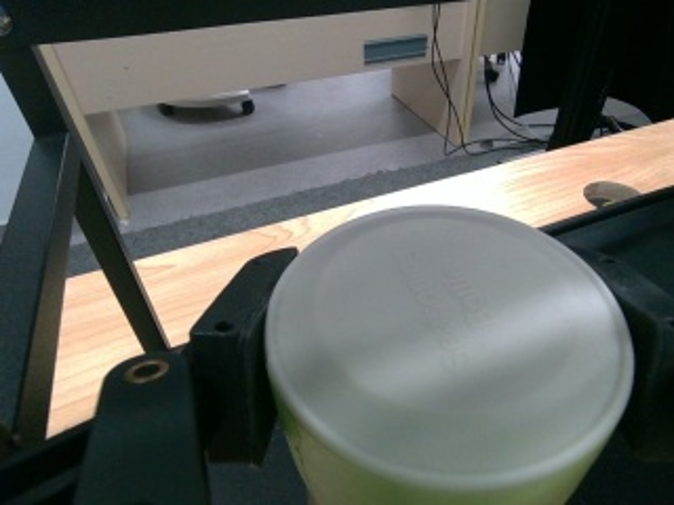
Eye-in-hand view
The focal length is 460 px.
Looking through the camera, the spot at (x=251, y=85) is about 145.5 centimeters away.
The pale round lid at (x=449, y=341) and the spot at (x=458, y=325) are 0.4 centimeters apart.
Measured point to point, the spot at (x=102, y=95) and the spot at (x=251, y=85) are 41.3 centimeters apart.
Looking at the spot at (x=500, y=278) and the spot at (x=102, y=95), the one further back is the spot at (x=102, y=95).
